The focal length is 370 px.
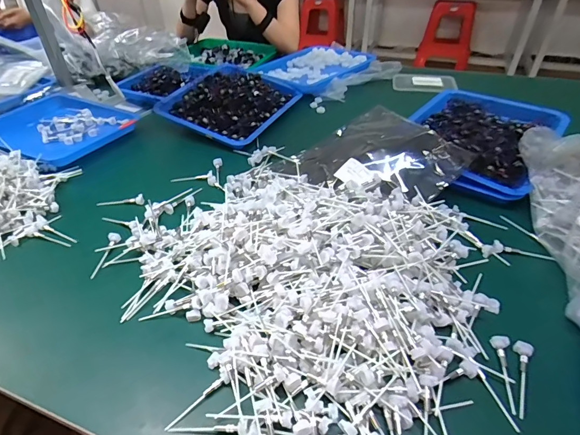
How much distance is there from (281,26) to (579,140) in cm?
98.3

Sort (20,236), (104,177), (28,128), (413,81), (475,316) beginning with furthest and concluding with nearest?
(413,81), (28,128), (104,177), (20,236), (475,316)

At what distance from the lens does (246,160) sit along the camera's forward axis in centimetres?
80.8

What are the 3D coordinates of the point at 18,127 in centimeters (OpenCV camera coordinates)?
(-68.7, -22.8, 90.2)

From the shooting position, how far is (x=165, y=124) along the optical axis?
921 millimetres

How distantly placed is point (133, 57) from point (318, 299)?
1144 millimetres

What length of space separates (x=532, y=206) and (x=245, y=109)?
63.2 cm

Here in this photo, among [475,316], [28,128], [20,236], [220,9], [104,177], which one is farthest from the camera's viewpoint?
[220,9]

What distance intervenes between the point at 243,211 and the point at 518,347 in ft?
1.317

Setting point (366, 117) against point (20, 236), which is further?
point (366, 117)

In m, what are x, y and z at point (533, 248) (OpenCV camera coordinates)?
(0.381, 0.050, 0.606)

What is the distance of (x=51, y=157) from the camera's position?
2.651ft

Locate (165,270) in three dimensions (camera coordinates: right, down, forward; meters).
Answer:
(-0.184, 0.078, 0.537)

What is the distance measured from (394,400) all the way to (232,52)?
1.167m

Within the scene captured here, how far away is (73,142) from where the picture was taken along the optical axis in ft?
2.828

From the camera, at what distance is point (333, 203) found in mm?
595

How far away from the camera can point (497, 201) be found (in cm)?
67.5

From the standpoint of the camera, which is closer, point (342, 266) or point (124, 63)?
point (342, 266)

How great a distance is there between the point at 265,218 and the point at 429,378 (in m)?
0.297

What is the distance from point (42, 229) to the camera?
0.631 metres

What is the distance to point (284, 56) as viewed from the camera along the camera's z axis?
4.335 feet

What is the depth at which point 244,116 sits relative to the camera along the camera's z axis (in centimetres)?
90.4

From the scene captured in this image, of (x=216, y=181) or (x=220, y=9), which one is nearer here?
(x=216, y=181)
